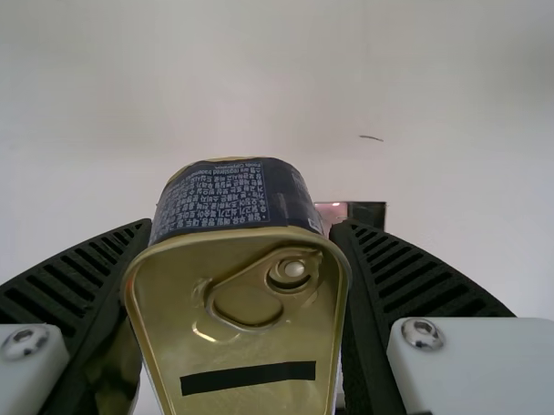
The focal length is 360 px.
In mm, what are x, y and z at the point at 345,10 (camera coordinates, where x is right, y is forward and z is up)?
(56, 283, 160)

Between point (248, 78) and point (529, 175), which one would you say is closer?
point (248, 78)

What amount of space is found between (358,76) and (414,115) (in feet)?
0.206

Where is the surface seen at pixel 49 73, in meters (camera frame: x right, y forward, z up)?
(-0.158, 0.240, 0.094)

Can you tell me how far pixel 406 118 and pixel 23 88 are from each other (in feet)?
0.982

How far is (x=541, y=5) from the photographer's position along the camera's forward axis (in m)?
0.320

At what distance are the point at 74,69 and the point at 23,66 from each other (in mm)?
32

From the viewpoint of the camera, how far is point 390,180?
32.0 cm

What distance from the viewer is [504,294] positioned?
14.80 inches

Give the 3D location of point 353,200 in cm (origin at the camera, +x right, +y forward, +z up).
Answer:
(6.8, 31.4, 0.6)

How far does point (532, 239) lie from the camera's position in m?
0.370

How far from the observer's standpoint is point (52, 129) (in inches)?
9.72

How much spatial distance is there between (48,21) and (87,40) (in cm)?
2.6

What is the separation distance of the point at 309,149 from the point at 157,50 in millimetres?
139

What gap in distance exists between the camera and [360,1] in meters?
0.284

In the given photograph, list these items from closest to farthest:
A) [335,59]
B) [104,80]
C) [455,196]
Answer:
[104,80], [335,59], [455,196]

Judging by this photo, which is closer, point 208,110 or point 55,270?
point 55,270

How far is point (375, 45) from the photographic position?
0.294m

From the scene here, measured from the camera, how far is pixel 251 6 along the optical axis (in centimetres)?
26.5

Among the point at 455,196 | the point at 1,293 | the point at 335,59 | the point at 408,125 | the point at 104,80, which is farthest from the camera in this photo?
the point at 455,196

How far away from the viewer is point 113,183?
26.3 centimetres

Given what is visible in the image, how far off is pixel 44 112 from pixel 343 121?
0.227m

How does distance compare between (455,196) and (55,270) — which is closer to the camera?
(55,270)
